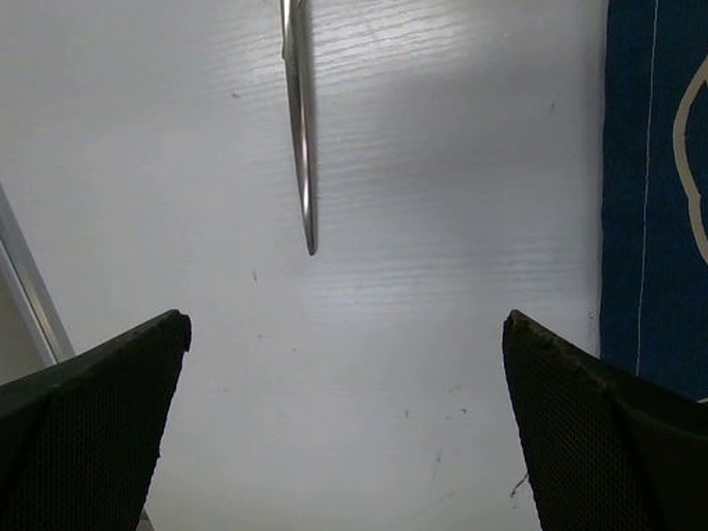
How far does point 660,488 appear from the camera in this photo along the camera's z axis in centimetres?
7.1

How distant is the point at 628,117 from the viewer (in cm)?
21.4

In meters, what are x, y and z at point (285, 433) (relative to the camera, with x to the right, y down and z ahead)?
(-0.042, 0.102, 0.333)

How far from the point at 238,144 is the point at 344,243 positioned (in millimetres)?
70

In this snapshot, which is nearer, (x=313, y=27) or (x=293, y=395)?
(x=313, y=27)

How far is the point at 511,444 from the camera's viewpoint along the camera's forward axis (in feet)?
0.985

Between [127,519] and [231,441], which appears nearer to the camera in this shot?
[127,519]

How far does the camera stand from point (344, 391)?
309 mm

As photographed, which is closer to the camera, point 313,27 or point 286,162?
point 313,27

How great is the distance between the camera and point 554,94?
22.1 cm

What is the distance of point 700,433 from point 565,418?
3.8 cm

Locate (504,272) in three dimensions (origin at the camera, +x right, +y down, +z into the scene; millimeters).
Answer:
(72, 3, 259)

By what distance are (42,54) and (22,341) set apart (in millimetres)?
188

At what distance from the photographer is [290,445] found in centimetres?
33.6

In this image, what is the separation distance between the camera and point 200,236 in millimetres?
286

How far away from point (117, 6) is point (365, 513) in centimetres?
31.6

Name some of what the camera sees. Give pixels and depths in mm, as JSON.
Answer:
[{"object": "slim metal utensil", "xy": [296, 88], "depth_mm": 242}]

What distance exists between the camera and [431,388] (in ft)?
0.971
